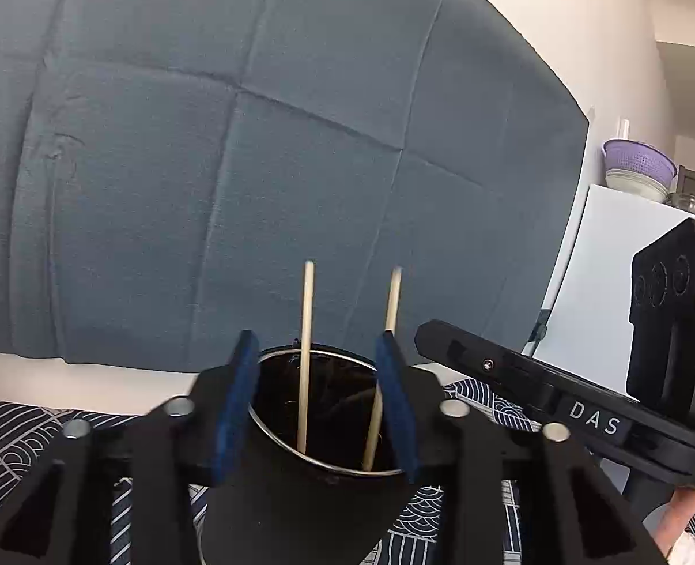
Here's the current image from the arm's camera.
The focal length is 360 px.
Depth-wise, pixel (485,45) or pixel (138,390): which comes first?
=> Pixel (138,390)
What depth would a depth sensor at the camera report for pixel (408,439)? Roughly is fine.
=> 0.08 m
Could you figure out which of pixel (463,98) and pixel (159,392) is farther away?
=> Pixel (463,98)
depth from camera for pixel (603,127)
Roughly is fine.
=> 0.75 m
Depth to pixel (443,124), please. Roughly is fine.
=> 0.43 m
